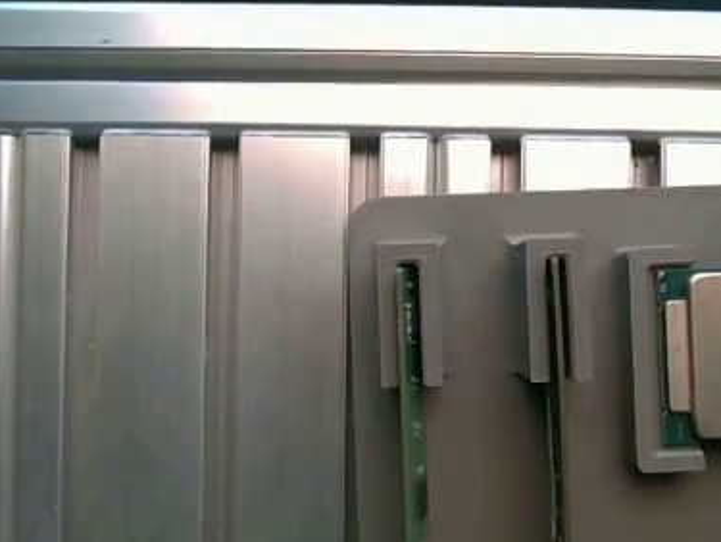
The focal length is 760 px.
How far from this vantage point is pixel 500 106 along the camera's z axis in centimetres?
21.5

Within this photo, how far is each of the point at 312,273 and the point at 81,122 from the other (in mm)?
79

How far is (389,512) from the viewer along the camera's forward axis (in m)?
0.206

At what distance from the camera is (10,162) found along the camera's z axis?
0.224m

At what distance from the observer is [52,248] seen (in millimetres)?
223

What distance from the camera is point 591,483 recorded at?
0.199 meters

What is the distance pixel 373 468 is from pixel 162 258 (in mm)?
84

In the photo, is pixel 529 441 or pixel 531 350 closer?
pixel 531 350

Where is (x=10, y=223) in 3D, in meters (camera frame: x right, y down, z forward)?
(-0.099, -0.013, 0.224)

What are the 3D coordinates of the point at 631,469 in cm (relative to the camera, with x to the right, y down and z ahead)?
(7.3, 5.4, 19.8)

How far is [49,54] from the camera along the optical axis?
0.225 m

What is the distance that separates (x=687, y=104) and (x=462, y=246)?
3.07 inches

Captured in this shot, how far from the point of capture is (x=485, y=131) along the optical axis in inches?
8.45

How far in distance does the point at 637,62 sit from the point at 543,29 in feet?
0.095

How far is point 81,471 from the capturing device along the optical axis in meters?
0.219

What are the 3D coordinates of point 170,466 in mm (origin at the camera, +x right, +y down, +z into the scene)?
(-53, 55, 217)

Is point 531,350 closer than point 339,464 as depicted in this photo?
Yes

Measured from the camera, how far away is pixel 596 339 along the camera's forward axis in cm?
20.0

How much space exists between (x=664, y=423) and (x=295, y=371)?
0.100m

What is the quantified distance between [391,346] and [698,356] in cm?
7.8
